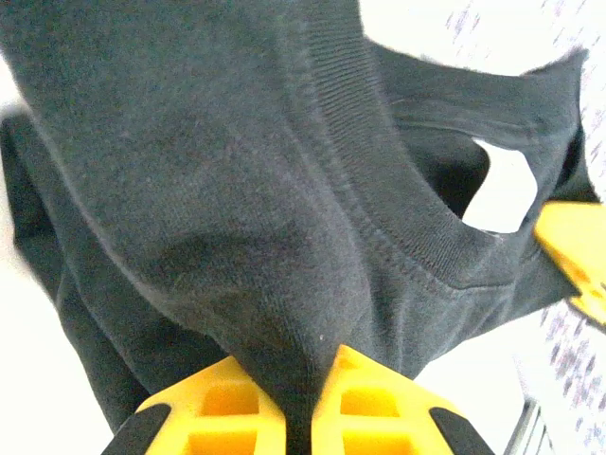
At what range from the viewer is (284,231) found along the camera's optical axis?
0.218 feet

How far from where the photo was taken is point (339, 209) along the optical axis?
0.09m

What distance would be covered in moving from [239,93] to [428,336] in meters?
0.10

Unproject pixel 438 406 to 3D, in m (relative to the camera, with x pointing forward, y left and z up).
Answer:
(0.064, -0.025, -0.030)

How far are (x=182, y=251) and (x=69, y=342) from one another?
0.515 feet

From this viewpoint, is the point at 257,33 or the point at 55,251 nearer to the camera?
the point at 257,33

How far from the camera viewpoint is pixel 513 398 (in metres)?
0.57

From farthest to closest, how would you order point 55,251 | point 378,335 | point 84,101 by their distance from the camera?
point 55,251 > point 378,335 > point 84,101

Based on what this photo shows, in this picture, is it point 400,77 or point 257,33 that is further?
point 400,77

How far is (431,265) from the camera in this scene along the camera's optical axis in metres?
0.11

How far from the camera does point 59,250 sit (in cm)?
17.4

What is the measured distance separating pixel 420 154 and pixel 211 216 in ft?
0.31

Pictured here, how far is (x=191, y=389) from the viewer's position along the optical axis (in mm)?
69

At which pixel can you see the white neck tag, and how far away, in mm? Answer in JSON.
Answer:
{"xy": [502, 185], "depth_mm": 137}

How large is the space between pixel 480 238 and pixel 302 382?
0.08 meters

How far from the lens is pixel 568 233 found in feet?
0.51

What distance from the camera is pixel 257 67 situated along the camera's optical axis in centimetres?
6.8

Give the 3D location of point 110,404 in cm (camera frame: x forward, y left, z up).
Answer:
(16.2, 8.2, -7.6)
